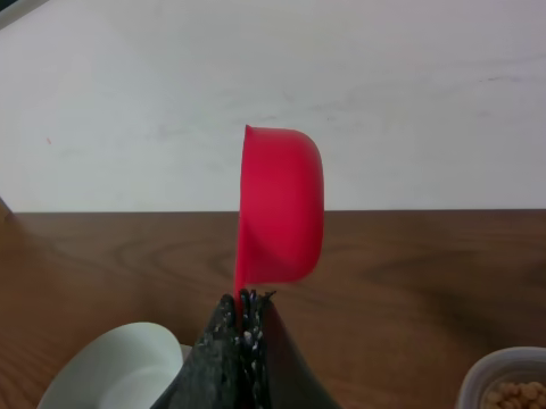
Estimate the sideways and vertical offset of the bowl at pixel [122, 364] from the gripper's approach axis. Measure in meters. Shift 0.099 m to the left and 0.186 m down.
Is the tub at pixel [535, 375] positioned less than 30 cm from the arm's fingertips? yes
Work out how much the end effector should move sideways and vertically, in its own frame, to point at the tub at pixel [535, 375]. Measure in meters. To line the gripper up with the tub at pixel [535, 375] in its own frame, it should move 0.161 m to the right and 0.095 m down.
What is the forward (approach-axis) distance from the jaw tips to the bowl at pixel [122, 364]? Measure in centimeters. I'd say 15.7 cm.
